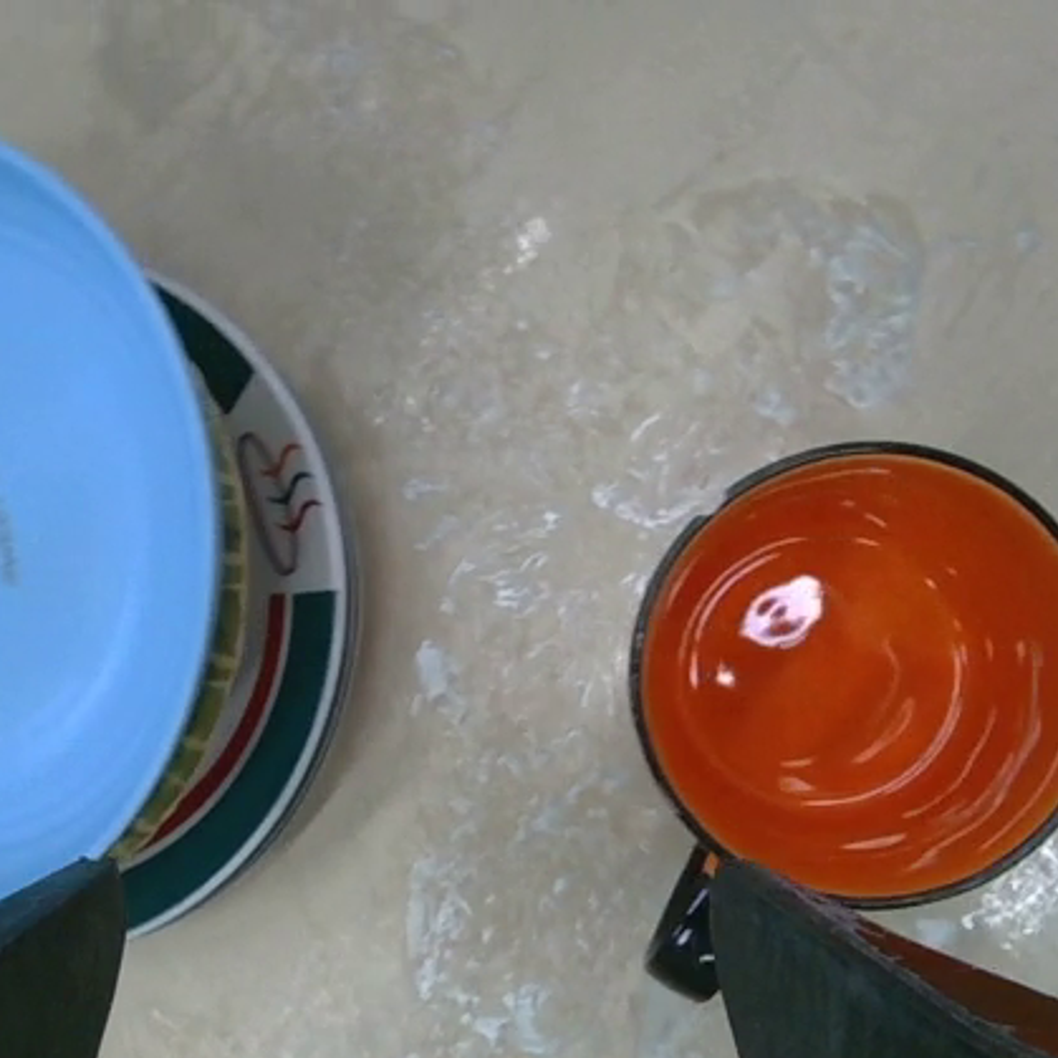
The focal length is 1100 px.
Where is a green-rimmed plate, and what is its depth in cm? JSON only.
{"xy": [268, 743], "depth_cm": 29.2}
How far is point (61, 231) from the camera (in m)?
0.248
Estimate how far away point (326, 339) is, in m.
0.326
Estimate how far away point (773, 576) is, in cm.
22.5
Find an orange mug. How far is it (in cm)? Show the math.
Location: (872, 645)
Opposite edges: (748, 477), (923, 899)
Apparent size = √((923 − 748)² + (899 − 477)²) = 457 px
True size ≈ 8.6 cm
Depth = focal length × true size ÷ apparent size = 1100 × 8.6 ÷ 457 = 20.7 cm
